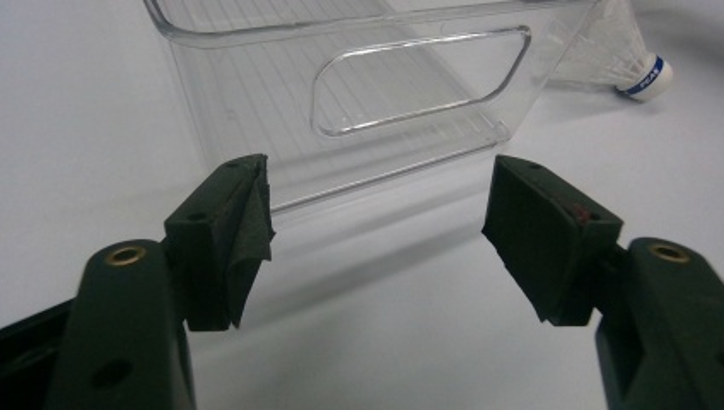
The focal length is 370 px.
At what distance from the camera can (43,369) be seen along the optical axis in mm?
60

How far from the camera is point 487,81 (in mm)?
233

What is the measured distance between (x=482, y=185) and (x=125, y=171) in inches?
6.31

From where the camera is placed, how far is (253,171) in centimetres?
9.5

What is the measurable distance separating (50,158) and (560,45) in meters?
0.215

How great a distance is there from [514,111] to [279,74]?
0.428ft

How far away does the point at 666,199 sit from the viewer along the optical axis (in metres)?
0.195

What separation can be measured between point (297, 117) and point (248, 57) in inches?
1.77

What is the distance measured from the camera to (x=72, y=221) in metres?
0.138

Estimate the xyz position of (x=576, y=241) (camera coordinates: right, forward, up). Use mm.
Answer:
(43, 74, -7)

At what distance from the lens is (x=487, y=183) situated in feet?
0.600

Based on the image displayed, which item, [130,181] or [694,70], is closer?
[130,181]

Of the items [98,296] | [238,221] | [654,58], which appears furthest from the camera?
[654,58]

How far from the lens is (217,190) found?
0.276 ft

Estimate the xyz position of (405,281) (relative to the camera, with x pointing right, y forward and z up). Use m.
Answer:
(0.017, 0.145, -0.030)

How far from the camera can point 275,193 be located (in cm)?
15.9

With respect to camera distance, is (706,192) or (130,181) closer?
(130,181)
